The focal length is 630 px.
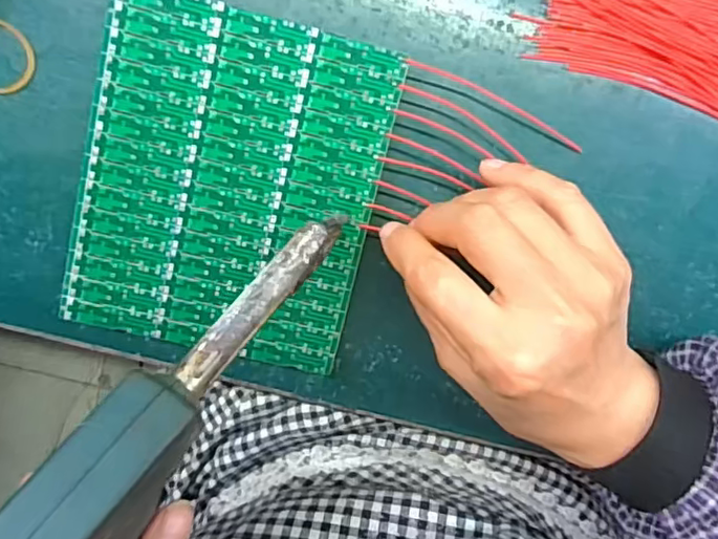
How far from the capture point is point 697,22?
0.28m

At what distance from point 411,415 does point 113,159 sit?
0.612 ft

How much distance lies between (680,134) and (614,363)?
0.395ft

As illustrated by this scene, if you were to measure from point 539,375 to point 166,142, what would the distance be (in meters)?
0.18

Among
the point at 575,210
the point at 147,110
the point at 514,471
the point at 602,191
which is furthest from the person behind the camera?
the point at 514,471

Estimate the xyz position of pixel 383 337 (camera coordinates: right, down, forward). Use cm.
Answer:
(1.2, 3.4, 31.0)

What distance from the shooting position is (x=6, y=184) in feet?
0.95

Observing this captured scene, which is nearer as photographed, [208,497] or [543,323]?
[543,323]

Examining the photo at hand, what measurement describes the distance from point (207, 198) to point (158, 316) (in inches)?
2.31

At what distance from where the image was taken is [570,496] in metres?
0.40

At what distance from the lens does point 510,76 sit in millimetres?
288

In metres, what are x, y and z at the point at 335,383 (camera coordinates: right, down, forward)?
(-0.011, 0.057, 0.313)

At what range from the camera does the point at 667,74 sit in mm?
288

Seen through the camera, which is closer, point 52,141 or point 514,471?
point 52,141

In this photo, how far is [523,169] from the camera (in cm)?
25.8

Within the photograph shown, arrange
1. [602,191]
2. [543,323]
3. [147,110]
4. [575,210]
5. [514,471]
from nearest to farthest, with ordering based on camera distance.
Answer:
[543,323], [575,210], [147,110], [602,191], [514,471]

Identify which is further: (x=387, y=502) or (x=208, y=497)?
(x=208, y=497)

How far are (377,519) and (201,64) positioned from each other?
23.5cm

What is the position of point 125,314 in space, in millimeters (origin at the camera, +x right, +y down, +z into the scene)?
(-107, 21, 289)

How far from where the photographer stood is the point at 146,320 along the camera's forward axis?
29.0 cm

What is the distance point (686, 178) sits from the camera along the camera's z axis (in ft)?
0.99

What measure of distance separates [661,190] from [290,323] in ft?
0.62

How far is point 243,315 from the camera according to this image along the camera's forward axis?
0.23 metres
